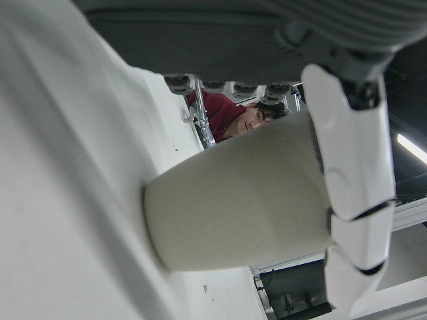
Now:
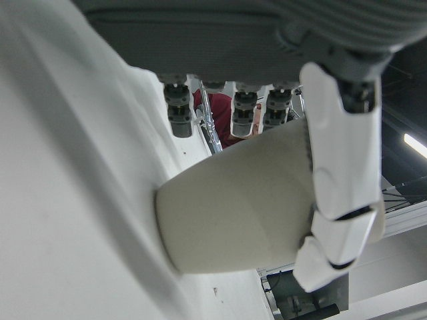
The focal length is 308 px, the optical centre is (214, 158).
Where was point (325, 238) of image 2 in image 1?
moved
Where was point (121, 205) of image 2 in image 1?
[106, 201]
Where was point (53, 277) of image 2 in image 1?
[25, 274]
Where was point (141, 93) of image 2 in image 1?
[131, 88]
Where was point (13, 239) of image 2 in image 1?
out of view
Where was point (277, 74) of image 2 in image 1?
on the gripper
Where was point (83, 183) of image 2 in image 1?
[63, 176]
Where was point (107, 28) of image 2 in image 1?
on the gripper
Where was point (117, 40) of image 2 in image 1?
on the gripper
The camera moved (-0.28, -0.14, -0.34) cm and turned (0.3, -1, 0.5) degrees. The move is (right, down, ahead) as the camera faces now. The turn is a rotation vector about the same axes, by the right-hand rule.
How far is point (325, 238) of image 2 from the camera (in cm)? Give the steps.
Match in image 1: it moved, so can't triangulate
Depth ≈ 10.8 cm
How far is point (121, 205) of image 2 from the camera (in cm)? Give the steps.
Match in image 1: (106, 201)
Lens distortion: small
Corrected for the turn = (106, 201) rotated by (-0.3, 1, -0.5) degrees = (112, 203)
Disparity in x = 112 - 121 = -9 px, too small to triangulate
Depth ≈ 12.7 cm
